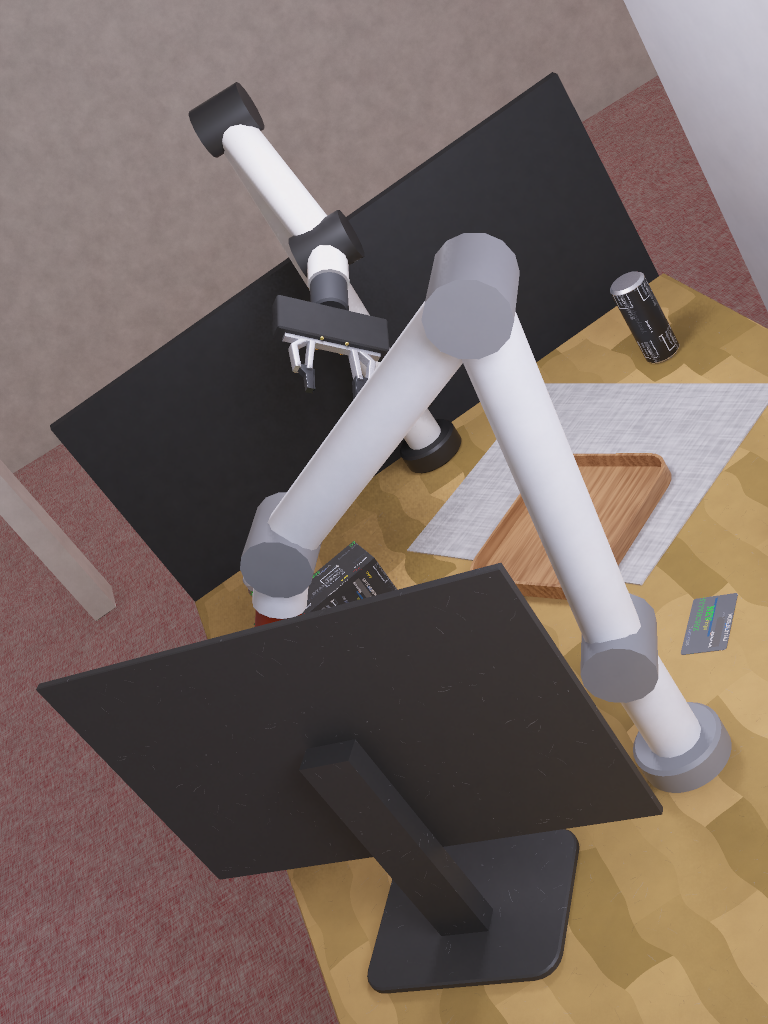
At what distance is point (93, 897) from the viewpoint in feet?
9.80

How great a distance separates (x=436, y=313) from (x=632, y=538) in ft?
2.35

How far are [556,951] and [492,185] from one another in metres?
1.24

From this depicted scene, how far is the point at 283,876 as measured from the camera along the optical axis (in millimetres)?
2710

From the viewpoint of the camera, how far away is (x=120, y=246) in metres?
4.90

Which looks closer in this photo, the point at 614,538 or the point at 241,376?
the point at 614,538

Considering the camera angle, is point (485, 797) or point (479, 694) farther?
point (485, 797)

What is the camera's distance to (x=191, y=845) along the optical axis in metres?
1.41

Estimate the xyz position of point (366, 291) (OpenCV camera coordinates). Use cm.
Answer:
(-2.7, -34.5, 211.3)

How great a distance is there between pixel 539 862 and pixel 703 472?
59.3 cm

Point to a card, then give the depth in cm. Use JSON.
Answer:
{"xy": [709, 624], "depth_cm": 151.2}

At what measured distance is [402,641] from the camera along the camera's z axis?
3.688ft

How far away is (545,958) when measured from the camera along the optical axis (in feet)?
4.19

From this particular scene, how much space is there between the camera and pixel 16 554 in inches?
183.69

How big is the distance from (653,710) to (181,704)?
0.45 meters

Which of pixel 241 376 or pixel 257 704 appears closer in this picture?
pixel 257 704

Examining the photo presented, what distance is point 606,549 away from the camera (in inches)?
47.98

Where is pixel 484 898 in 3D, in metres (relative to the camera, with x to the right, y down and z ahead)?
(0.100, 0.385, 1.347)
